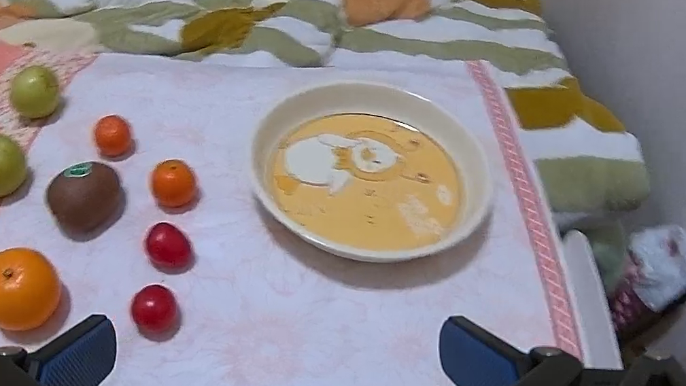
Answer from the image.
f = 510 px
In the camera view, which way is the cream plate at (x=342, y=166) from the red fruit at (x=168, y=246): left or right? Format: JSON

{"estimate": "right"}

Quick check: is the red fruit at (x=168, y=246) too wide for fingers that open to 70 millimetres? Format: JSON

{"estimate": false}

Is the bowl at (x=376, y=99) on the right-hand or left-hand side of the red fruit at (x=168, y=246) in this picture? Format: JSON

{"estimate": "right"}

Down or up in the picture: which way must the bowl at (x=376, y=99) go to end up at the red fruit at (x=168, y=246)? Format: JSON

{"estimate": "down"}

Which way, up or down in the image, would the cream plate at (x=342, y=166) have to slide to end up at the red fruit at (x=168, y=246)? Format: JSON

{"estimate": "down"}

